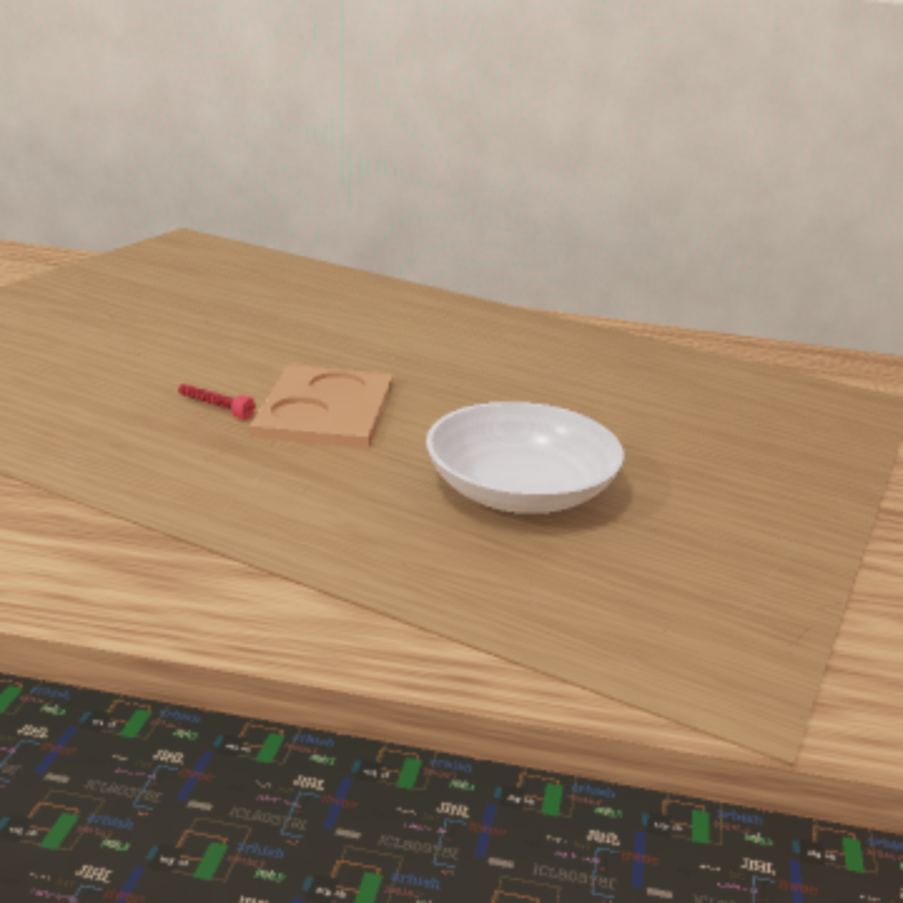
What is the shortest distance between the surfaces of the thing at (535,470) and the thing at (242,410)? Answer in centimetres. 12.9
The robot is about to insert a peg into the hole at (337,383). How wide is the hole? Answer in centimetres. 3.7
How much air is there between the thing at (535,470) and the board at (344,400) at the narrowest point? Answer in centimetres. 4.8
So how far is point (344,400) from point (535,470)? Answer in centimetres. 14.2
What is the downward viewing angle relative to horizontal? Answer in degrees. 28
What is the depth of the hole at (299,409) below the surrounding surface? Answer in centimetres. 0.4
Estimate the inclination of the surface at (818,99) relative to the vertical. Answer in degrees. 0
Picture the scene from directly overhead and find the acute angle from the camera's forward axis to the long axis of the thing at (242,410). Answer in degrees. 64
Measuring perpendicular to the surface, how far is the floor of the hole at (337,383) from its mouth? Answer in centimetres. 0.4
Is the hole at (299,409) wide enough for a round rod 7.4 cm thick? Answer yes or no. no
